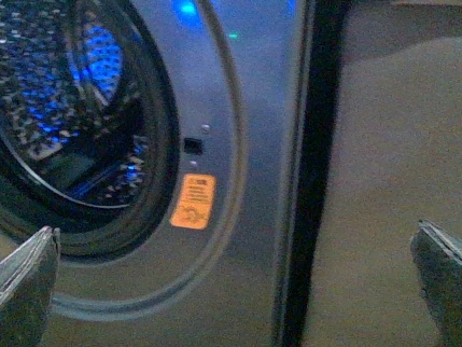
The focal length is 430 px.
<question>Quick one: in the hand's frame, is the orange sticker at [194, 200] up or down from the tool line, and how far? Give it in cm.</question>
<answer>You'd move 18.5 cm down.</answer>
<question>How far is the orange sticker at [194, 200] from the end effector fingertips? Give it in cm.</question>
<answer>I'd put it at 30.8 cm.</answer>
